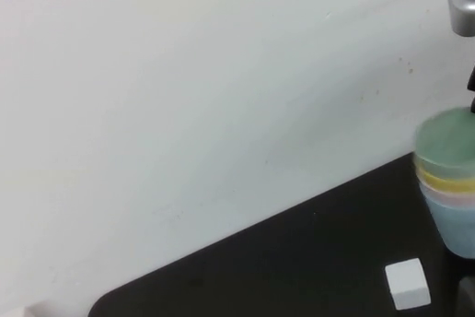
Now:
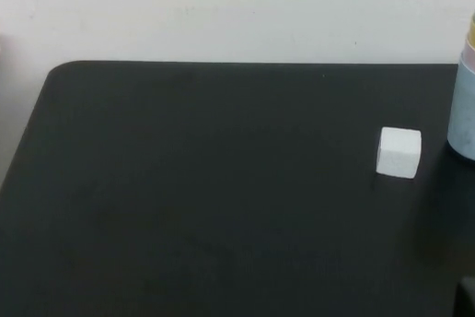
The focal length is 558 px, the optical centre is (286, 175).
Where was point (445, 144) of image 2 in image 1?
[445, 251]
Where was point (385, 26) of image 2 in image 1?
[348, 149]
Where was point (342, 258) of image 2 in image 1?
out of view
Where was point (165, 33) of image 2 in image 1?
[167, 240]
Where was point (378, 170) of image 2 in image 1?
[398, 308]
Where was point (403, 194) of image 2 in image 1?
out of view
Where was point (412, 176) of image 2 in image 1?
[429, 302]
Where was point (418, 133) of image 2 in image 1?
[417, 261]
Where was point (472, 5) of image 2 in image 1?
[415, 100]
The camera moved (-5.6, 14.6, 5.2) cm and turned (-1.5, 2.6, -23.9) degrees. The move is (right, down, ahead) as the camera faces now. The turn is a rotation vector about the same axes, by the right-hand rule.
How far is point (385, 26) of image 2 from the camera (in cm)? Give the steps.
Match in image 1: (348, 149)
Lens distortion: small
With the camera's turn undone = (348, 149) rotated by (1.5, -2.6, 23.9) degrees = (331, 157)
Disparity in y = 157 - 26 = 131 px
Pixels from centre = 157 - 175 = -18 px
Depth = (focal length * move down - pixels from centre * move ahead) / disparity = (558 * 14.6 - (-18) * 5.2) / 131 = (8146.8 - (-93.6)) / 131 = 8240.4 / 131 = 62.9 cm
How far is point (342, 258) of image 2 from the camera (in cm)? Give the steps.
Match in image 1: out of view, so can't triangulate
Depth by eye: about 41.1 cm
